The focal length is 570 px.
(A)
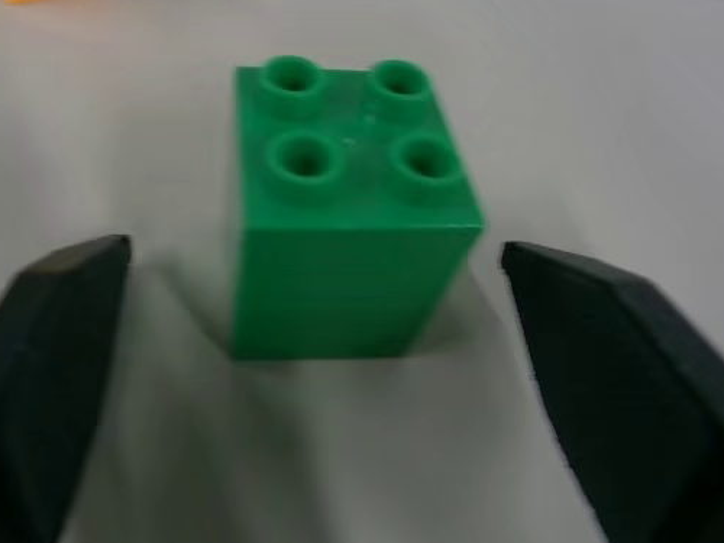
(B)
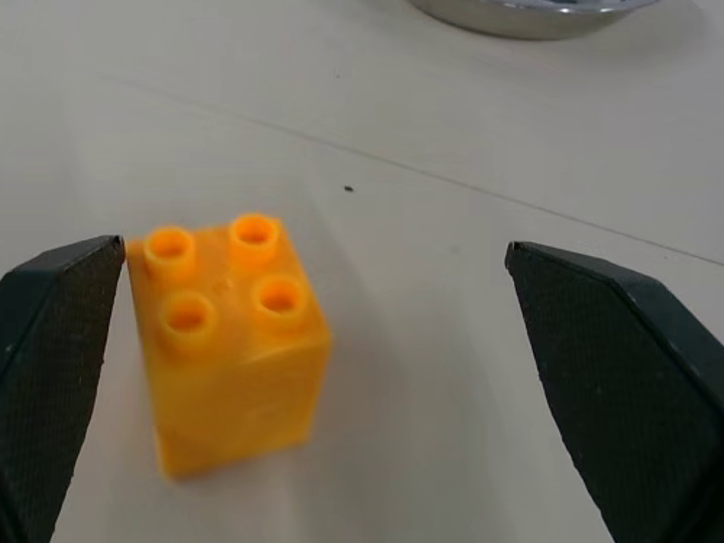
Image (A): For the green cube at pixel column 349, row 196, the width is 3 centimeters.
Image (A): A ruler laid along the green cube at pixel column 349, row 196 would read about 5 centimeters.
